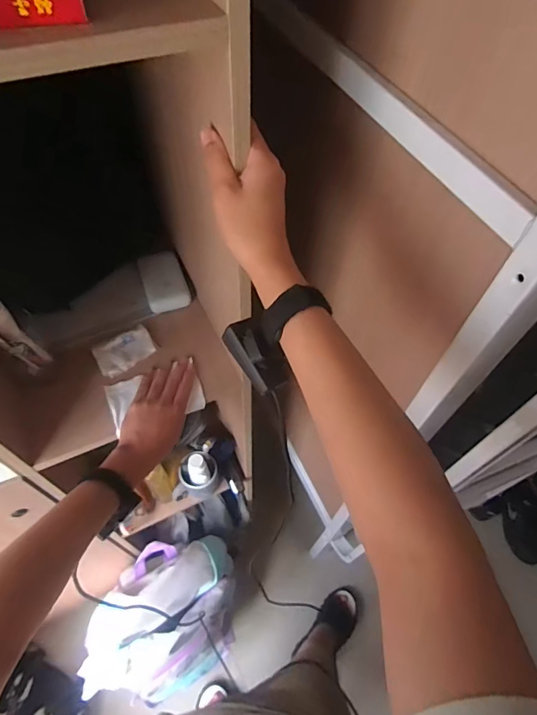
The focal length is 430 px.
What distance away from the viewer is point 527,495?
1.577 m

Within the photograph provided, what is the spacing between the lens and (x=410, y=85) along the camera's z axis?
15.25 inches

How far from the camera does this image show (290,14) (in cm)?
47.8

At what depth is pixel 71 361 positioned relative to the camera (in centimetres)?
67.8

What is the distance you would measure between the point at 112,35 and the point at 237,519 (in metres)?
1.167

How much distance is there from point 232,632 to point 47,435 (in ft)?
3.628

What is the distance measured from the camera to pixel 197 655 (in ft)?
3.553

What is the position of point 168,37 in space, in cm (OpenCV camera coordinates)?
(-6.4, -20.3, 27.5)

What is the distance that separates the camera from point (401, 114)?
0.395m

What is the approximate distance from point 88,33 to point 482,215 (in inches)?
12.09

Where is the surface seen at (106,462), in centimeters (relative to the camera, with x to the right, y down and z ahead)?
(-21.1, 13.8, 56.2)

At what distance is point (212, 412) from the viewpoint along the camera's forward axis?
104.9 centimetres

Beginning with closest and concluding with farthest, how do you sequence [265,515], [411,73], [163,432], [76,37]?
[76,37], [411,73], [163,432], [265,515]

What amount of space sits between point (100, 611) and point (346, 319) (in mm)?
884

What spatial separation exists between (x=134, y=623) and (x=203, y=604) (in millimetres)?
163

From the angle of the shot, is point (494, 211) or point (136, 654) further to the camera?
point (136, 654)

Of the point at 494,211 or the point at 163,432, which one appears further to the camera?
the point at 163,432

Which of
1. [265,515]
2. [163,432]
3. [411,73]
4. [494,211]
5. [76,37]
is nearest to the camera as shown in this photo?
[76,37]

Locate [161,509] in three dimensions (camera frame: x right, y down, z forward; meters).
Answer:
(-0.258, 0.366, 1.039)

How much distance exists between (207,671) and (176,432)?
97.4 centimetres

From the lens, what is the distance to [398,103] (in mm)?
397

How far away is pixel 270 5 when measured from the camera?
1.586ft

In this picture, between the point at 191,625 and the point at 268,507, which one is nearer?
the point at 191,625
